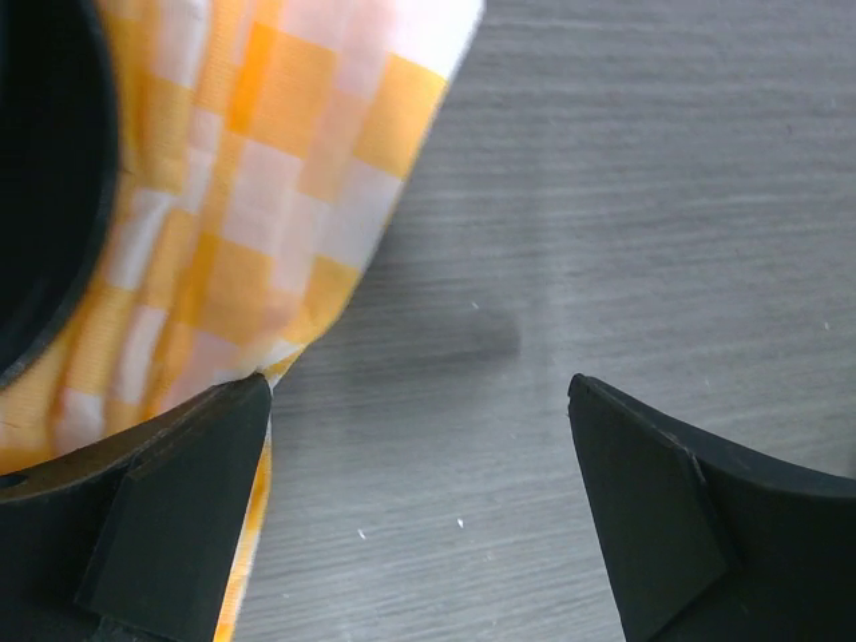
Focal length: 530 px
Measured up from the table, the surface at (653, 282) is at 0.000 m.
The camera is 0.150 m above the table.
